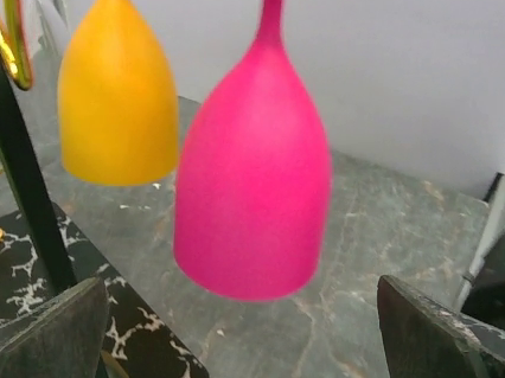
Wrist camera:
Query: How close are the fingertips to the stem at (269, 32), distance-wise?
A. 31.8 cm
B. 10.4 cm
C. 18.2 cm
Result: B.
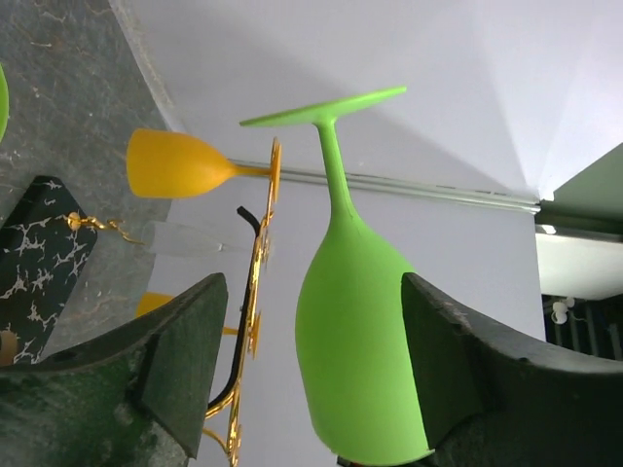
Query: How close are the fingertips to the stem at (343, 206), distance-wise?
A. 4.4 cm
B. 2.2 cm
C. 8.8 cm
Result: A.
